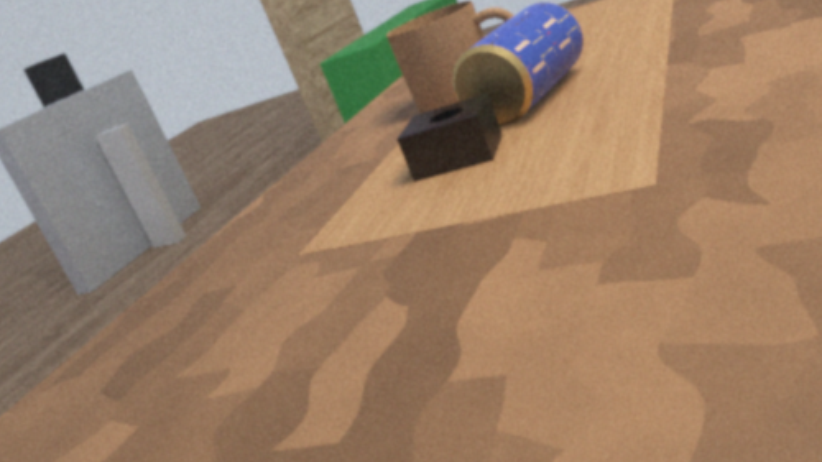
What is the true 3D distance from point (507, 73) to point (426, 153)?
Around 9.0 centimeters

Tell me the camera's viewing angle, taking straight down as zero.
Around 69 deg

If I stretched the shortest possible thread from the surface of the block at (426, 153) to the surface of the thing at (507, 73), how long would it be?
Around 1.7 centimeters

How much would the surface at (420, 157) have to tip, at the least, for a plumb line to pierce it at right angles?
Around 90 deg

